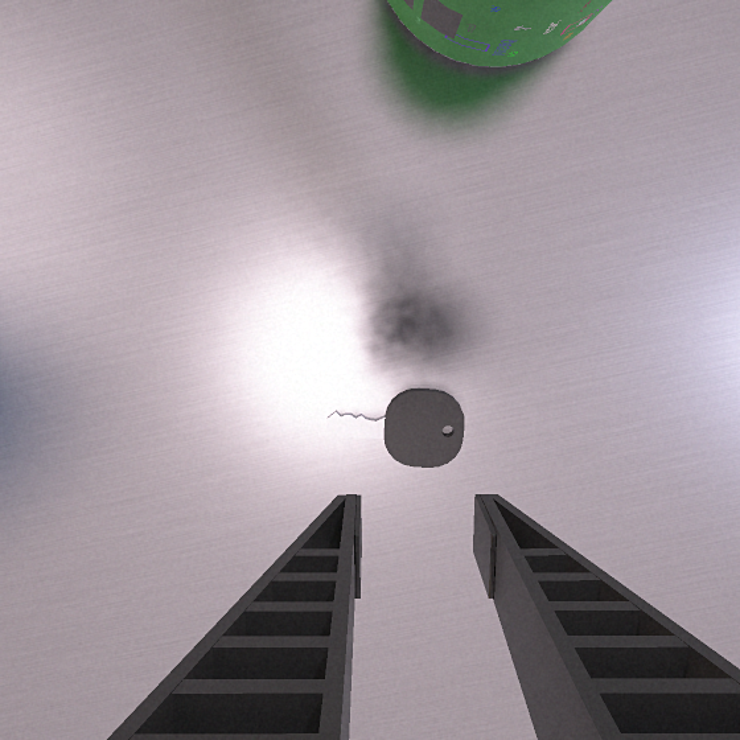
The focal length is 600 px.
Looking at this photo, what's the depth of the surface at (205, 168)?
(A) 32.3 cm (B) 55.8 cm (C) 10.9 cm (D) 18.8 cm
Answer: D
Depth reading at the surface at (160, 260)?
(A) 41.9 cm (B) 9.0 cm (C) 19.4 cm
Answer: C
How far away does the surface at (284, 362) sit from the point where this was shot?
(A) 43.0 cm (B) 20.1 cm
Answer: B
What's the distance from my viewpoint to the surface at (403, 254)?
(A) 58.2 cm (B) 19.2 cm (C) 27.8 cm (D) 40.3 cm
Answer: B
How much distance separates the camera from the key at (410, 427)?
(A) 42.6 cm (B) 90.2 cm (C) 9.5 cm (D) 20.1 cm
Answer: D
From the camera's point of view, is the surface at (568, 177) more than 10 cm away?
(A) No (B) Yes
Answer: B
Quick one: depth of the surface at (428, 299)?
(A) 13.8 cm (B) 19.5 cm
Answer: B
